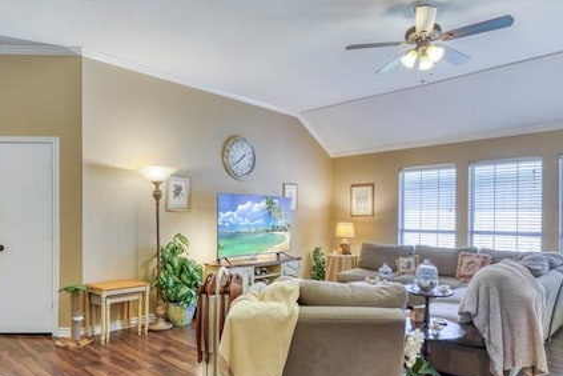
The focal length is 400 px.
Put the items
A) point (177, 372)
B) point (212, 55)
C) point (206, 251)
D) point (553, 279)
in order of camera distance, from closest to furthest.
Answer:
point (177, 372), point (553, 279), point (212, 55), point (206, 251)

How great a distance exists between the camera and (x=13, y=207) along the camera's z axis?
4118 mm

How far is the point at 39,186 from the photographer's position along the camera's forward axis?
416 centimetres

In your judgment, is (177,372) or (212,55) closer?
(177,372)

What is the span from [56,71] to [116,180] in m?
1.29

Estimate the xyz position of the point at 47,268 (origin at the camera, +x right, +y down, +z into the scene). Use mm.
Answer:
(-2515, 869, 4087)

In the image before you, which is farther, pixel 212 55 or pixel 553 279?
pixel 212 55

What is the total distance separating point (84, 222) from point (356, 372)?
3.24 meters

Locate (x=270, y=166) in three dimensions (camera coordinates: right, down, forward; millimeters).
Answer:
(-187, -337, 6487)

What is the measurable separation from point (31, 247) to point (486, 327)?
4.37 m

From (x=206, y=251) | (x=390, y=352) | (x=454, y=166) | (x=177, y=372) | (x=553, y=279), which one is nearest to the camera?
(x=390, y=352)

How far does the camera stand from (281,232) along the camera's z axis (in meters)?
6.38

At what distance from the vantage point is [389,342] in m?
2.31

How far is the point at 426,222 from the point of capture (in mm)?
6624

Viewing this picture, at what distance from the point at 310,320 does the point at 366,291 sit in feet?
1.40

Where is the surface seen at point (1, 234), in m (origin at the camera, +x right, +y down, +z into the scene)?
(-2.98, 0.50, 4.07)

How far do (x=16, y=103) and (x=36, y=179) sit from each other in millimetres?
826

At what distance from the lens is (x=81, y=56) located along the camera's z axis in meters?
4.28

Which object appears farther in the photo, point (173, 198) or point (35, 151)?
point (173, 198)

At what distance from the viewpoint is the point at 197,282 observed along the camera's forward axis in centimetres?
468

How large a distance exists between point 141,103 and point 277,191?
2623 millimetres

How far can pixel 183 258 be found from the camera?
186 inches

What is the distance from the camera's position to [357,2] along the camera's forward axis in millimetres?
3362
